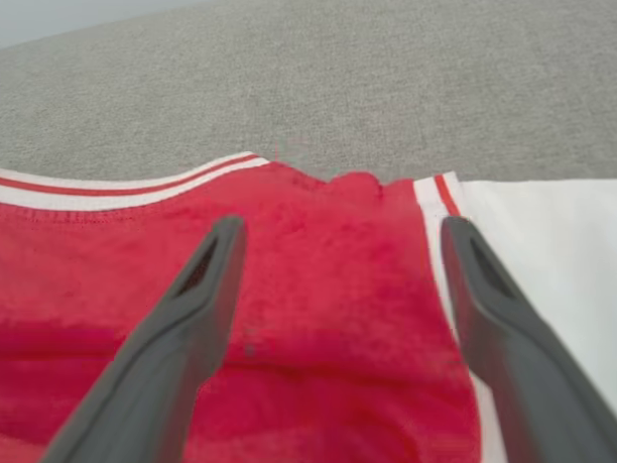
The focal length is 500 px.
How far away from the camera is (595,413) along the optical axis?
6.4 centimetres

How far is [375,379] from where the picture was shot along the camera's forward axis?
0.15 meters

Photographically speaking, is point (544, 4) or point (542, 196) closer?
point (542, 196)

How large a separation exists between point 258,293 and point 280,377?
0.092 ft

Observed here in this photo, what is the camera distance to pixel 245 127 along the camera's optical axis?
25.5cm

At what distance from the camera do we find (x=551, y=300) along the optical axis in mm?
137

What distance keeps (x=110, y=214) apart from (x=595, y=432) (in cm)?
20.5

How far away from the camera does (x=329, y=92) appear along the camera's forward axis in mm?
258

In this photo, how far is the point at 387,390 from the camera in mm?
146

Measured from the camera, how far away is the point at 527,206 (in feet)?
0.52

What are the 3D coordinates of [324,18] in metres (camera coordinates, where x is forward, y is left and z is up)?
(0.320, -0.010, 0.142)

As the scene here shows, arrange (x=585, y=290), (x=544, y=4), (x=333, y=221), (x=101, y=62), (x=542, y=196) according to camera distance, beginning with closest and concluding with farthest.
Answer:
1. (x=585, y=290)
2. (x=542, y=196)
3. (x=333, y=221)
4. (x=544, y=4)
5. (x=101, y=62)

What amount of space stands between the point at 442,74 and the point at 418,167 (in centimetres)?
7.0

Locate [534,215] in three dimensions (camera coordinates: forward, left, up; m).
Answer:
(0.154, -0.073, 0.005)

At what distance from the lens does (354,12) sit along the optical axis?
12.43 inches

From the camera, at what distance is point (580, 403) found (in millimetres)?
65

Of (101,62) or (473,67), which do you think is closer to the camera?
(473,67)

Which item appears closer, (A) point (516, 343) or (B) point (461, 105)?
(A) point (516, 343)

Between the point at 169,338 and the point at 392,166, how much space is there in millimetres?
152

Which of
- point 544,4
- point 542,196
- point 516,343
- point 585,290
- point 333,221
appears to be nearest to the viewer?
point 516,343

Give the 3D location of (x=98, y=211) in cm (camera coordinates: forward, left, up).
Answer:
(22.5, 9.4, 0.9)

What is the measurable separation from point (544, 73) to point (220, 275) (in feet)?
0.69

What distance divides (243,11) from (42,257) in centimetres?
24.5
